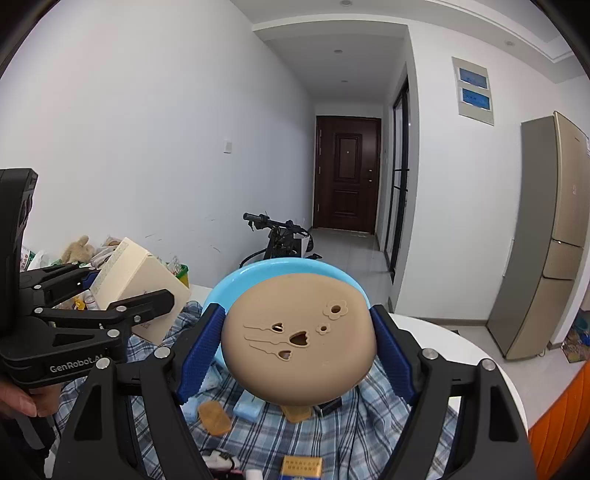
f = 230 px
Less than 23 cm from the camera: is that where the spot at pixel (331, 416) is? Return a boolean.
False
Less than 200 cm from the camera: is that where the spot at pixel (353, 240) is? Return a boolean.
False
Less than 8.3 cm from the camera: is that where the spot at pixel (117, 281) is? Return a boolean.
False
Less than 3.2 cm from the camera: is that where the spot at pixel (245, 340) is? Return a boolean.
False
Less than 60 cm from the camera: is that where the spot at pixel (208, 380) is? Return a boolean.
True
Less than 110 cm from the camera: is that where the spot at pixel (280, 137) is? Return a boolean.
False
